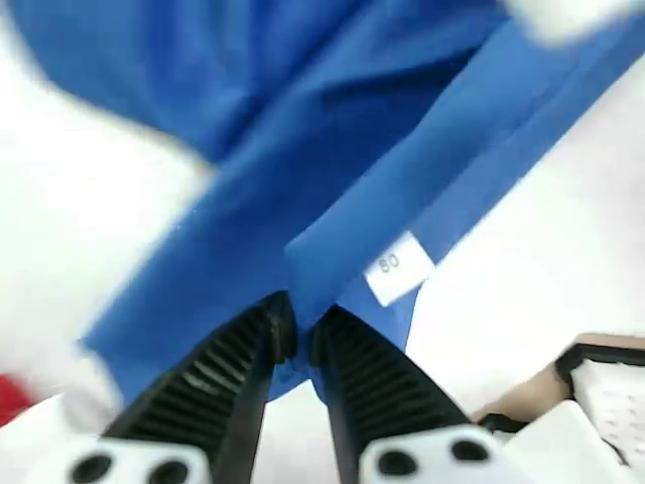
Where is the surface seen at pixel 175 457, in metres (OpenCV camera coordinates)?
(-0.023, 0.034, 0.072)

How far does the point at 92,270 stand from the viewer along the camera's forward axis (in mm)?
189

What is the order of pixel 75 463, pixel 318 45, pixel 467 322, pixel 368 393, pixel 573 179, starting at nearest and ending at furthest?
1. pixel 75 463
2. pixel 368 393
3. pixel 318 45
4. pixel 573 179
5. pixel 467 322

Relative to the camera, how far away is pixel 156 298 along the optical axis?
189 mm

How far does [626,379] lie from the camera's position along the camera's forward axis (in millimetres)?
200

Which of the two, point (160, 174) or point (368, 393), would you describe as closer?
point (368, 393)

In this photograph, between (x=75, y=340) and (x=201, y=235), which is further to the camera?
(x=75, y=340)

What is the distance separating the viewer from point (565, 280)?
192 mm

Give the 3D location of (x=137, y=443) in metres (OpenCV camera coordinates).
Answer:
(-0.031, 0.033, 0.076)

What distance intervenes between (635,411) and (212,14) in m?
0.236

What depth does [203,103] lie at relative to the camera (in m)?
0.160

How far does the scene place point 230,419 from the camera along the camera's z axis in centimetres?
8.4

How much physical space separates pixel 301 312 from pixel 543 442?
0.141m

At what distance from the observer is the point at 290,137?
159 mm

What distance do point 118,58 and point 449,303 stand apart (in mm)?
157

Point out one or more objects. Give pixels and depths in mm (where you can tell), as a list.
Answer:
- blue shirt (302,151): 162 mm
- small white label (396,268)

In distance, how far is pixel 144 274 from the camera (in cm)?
18.7

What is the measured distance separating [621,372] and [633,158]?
97mm
